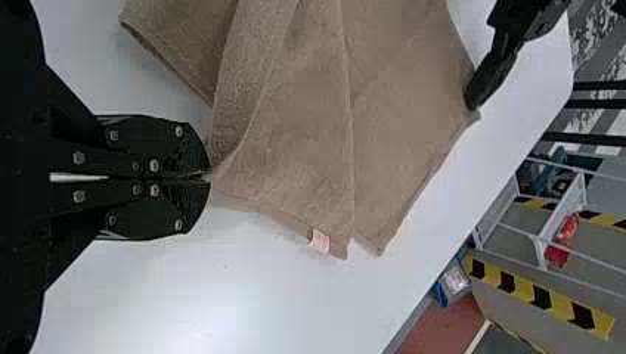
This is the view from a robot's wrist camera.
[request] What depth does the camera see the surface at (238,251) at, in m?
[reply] 0.35 metres.
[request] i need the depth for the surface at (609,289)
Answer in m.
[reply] 1.67 metres.
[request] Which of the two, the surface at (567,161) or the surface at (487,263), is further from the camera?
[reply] The surface at (567,161).
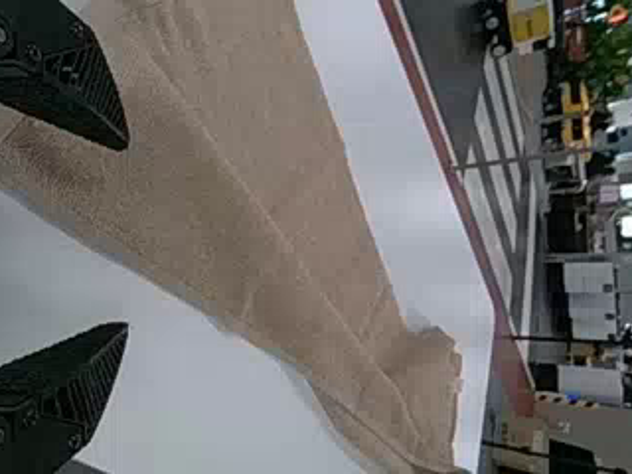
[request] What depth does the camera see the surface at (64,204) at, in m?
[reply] 0.23 metres.
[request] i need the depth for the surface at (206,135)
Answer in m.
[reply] 0.31 metres.
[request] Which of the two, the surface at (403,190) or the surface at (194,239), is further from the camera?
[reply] The surface at (403,190).
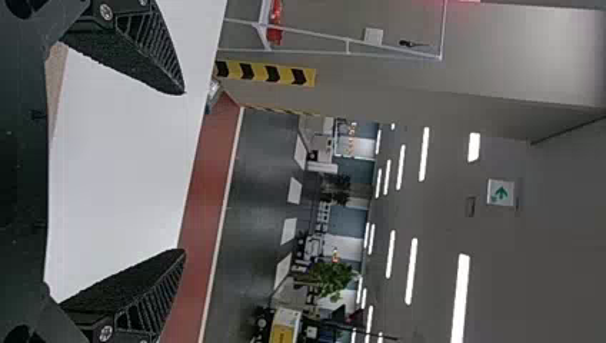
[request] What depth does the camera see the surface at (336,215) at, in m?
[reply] 14.16 metres.
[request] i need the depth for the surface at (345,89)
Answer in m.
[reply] 2.23 metres.
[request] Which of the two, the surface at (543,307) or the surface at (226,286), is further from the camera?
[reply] The surface at (226,286).
